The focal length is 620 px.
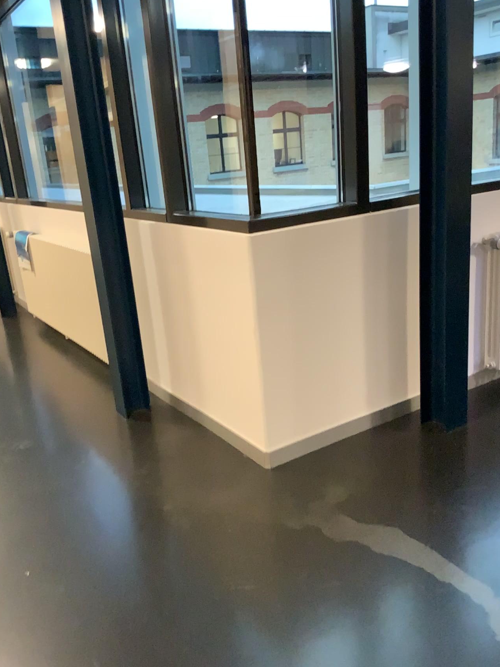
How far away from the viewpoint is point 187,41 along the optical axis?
335 cm

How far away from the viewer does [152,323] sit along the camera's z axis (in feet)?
11.5

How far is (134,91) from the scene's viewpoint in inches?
132

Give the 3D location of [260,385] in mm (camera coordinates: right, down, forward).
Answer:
(48, 223, 2684)

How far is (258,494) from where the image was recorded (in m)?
2.64

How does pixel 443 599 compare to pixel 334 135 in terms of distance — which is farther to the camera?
pixel 334 135

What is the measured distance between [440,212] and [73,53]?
6.19ft

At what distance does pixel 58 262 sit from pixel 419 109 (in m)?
2.58

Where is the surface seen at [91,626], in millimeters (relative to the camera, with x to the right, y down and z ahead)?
(-500, 919, 1962)

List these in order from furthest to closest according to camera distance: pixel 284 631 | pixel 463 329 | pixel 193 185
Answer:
pixel 193 185 > pixel 463 329 > pixel 284 631

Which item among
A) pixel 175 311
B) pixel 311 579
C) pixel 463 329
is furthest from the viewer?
pixel 175 311

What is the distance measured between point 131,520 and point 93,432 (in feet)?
3.12

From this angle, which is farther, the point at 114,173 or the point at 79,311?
the point at 79,311

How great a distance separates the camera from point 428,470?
2.69 m

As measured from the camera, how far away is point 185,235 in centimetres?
296

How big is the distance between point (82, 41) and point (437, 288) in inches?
81.8

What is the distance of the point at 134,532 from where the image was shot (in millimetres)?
2439

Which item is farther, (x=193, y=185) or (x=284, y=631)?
(x=193, y=185)

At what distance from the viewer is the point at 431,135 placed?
104 inches

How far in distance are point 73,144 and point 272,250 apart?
1.24 metres

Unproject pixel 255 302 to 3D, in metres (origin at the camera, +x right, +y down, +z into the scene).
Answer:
(0.02, -0.13, 2.59)

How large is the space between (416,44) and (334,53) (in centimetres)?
35

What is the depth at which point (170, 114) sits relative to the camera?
3.01 metres
